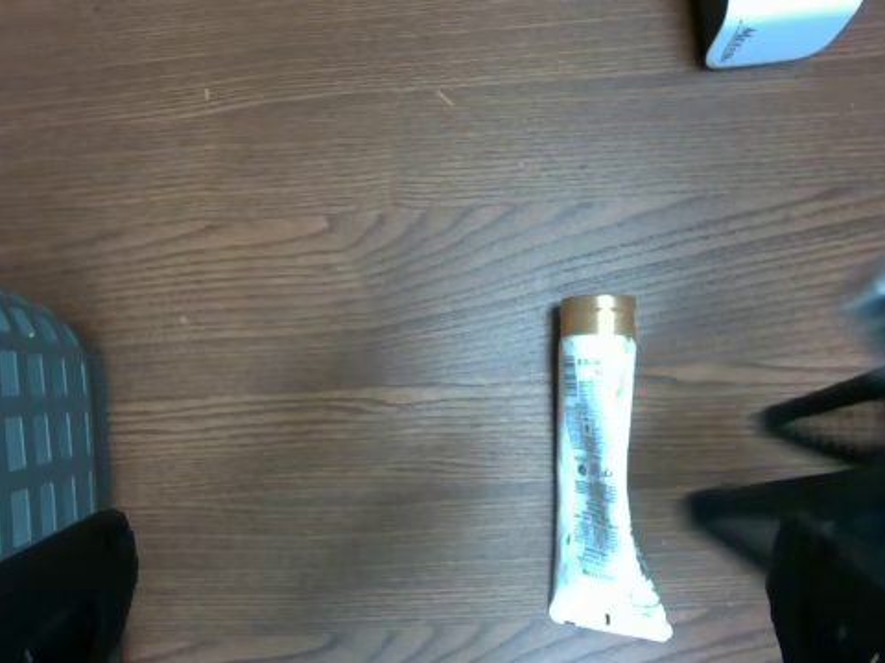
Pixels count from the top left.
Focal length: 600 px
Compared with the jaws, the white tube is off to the right.
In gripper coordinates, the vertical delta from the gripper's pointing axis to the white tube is 23.2cm down.
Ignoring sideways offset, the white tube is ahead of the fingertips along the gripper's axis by 18.4cm.
